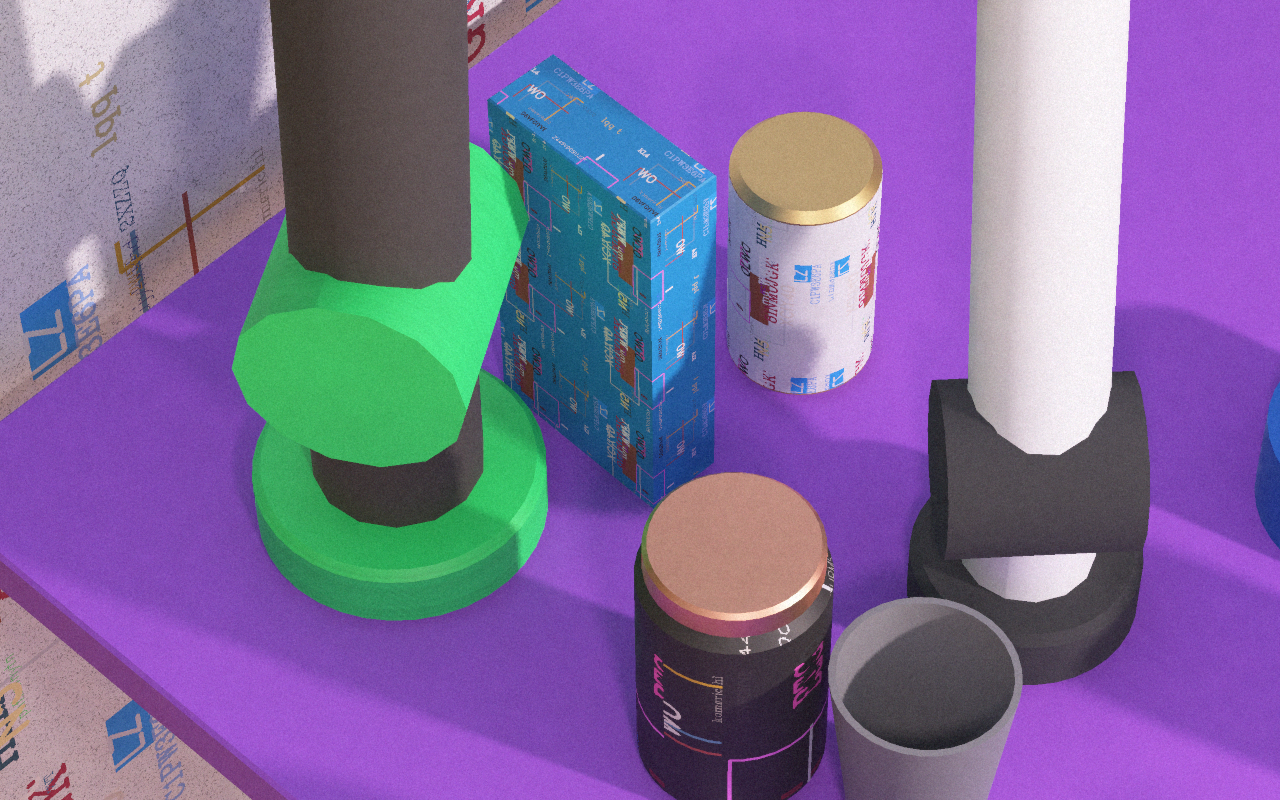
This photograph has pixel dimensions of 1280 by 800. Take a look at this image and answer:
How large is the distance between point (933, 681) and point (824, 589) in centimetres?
8.0

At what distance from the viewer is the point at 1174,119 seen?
1.801 m

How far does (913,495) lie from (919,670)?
5.93 inches

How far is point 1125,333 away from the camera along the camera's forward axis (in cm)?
171.7

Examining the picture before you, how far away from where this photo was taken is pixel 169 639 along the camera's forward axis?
1.614m

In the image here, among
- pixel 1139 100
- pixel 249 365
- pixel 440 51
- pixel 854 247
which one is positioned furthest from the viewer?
pixel 1139 100

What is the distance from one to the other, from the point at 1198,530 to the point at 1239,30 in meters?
0.309

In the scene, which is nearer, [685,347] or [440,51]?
[440,51]

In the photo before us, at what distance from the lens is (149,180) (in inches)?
68.09

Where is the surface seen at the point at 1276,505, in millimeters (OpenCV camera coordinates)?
(273, 45, 1625)

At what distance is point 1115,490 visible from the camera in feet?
4.986

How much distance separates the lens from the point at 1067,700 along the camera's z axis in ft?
5.217

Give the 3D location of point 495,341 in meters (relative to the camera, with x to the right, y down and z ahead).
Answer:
(-0.066, -0.027, 1.718)

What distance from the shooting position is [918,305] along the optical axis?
1729mm

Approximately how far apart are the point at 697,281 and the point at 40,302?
33.2cm

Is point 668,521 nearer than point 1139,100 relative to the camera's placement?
Yes

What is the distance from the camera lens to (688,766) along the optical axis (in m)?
1.530

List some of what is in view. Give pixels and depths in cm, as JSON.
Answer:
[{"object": "can", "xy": [802, 251], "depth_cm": 161.6}, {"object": "jar", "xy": [732, 639], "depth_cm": 146.1}]
